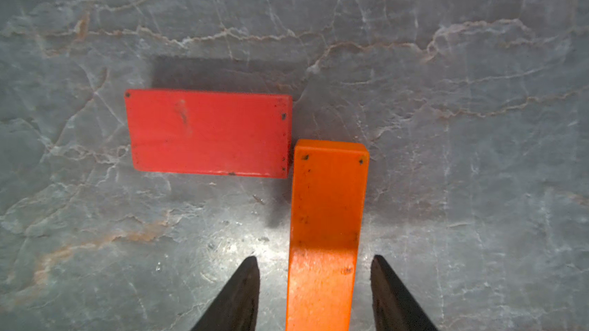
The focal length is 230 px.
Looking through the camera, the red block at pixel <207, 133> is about 9 centimeters away.
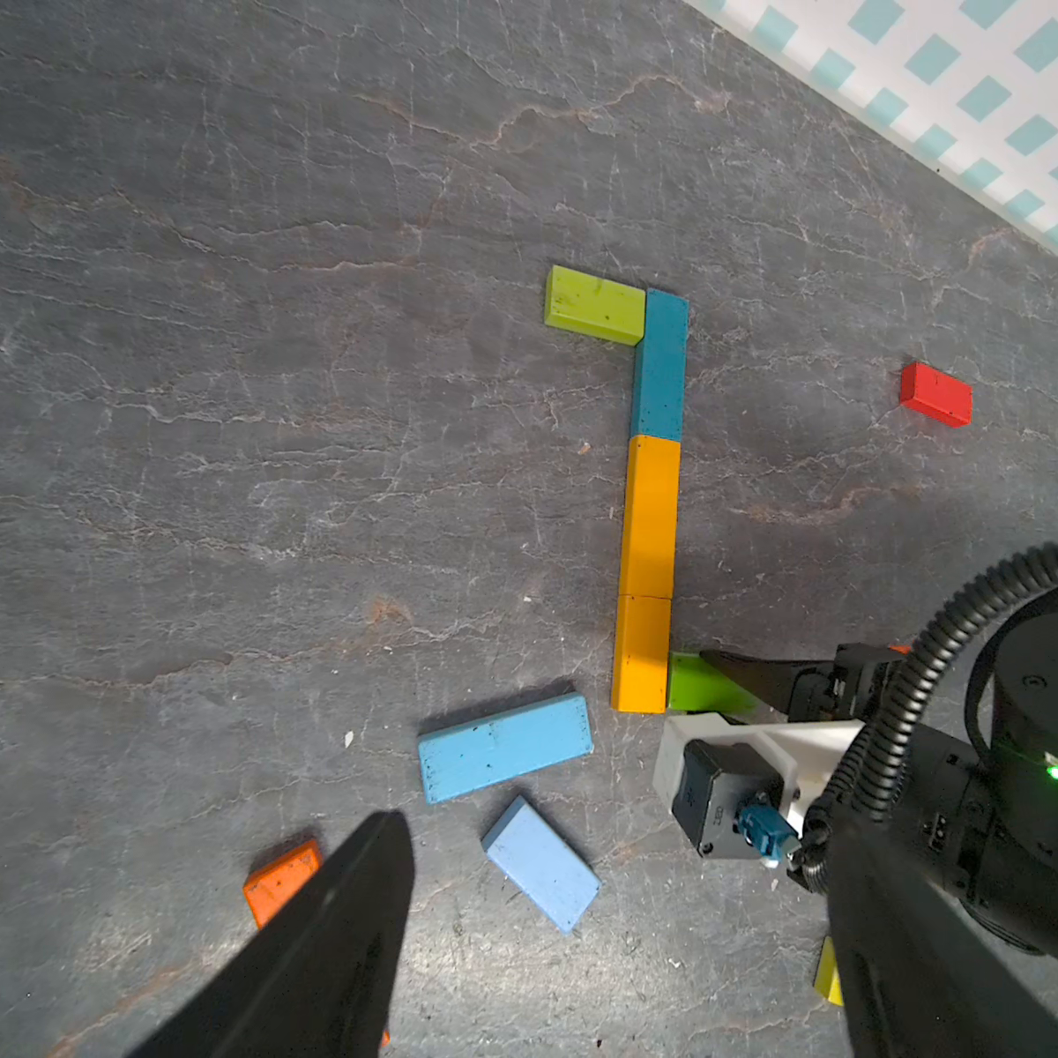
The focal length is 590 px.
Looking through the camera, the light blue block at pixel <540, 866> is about 30 centimeters away.
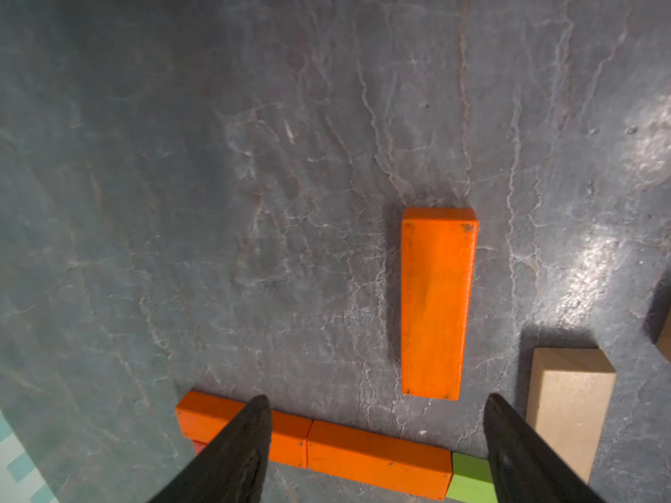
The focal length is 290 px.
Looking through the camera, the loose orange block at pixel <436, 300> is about 13 centimeters away.
